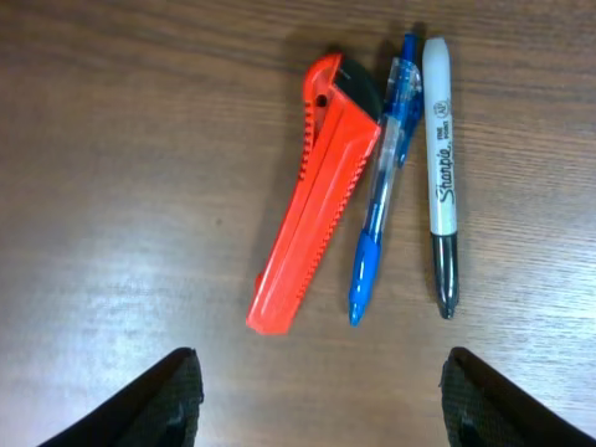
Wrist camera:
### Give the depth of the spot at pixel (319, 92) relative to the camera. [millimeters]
167 mm.

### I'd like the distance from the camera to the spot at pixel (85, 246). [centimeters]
22.4 cm.

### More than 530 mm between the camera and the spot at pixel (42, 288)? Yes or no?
No.

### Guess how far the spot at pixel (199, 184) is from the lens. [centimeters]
20.3 cm.

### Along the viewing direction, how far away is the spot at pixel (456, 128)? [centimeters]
17.8 cm.

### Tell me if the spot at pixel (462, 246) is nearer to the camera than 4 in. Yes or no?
No.

